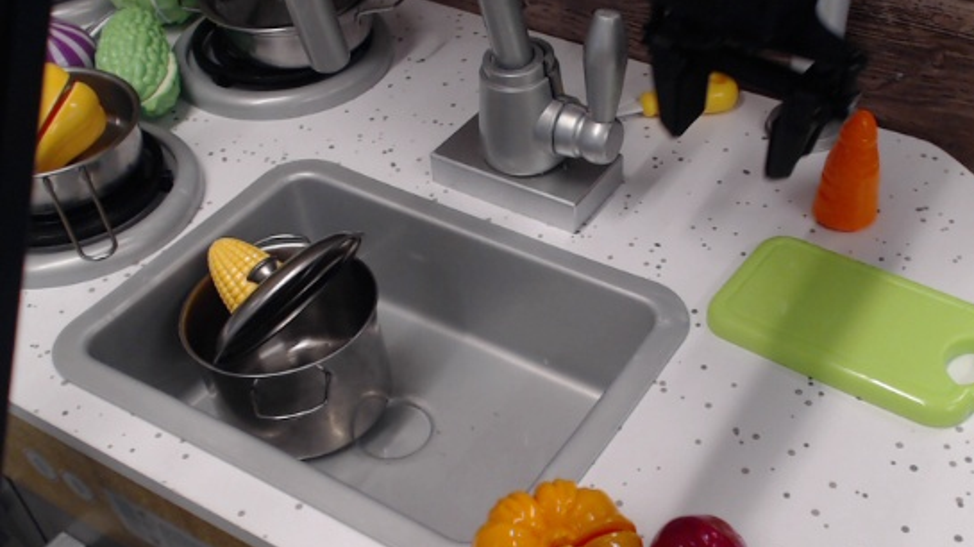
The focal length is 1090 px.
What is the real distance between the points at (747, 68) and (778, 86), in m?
0.016
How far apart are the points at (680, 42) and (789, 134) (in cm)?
6.4
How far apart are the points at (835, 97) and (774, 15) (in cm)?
4.4
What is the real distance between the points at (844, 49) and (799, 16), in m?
0.028
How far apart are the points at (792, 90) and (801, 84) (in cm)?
0.5
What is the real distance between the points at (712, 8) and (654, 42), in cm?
2.9
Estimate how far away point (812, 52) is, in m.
0.444
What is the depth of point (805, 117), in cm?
45.5
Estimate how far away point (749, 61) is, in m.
0.470
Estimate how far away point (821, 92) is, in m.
0.450
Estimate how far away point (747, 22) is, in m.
0.447
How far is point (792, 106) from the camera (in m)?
0.456
